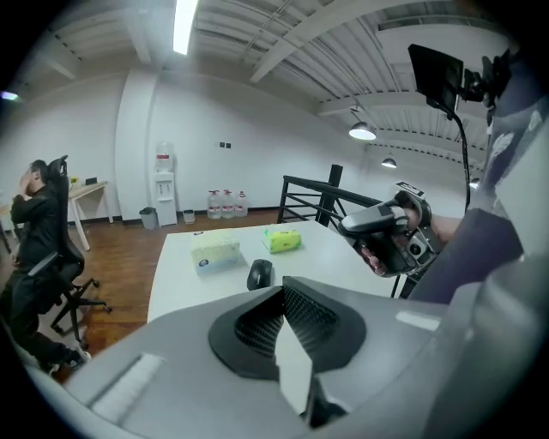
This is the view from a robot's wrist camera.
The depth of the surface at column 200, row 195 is 2245 mm.
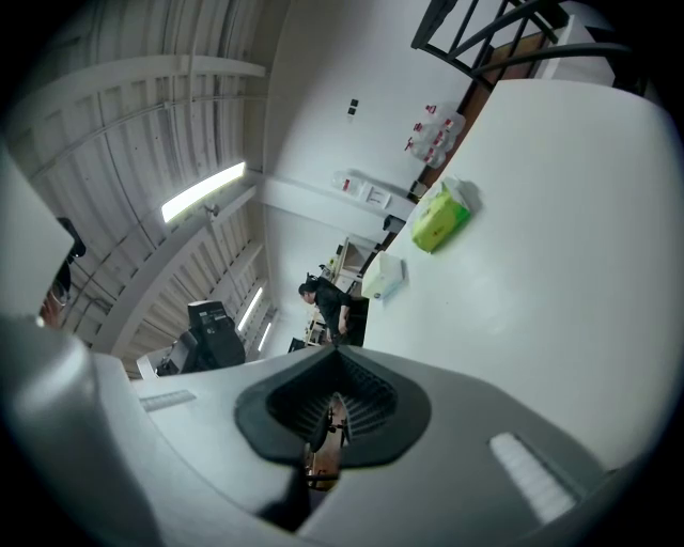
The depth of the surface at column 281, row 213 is 3106 mm.
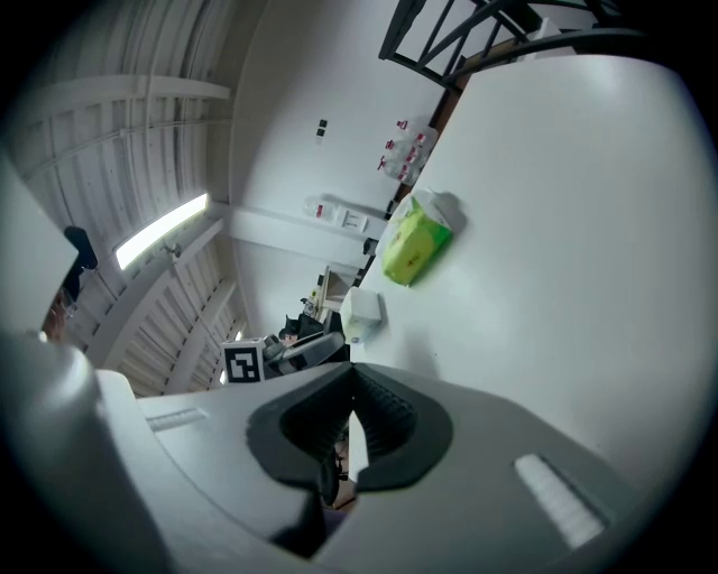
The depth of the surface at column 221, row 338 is 3292 mm.
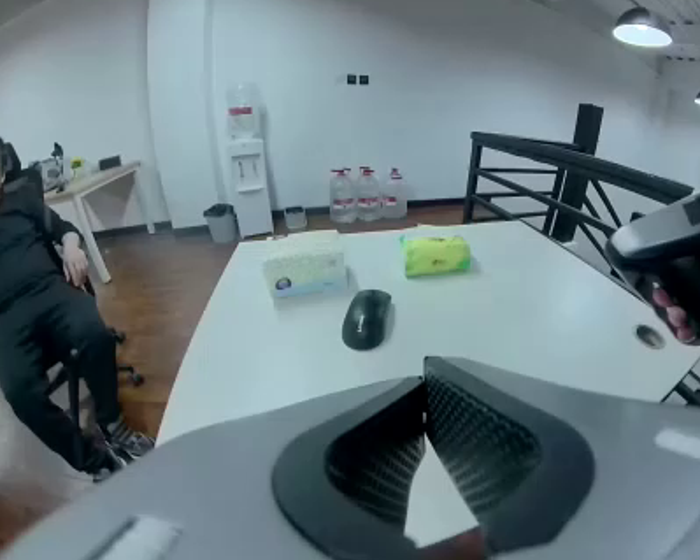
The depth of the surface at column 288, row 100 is 2172 mm.
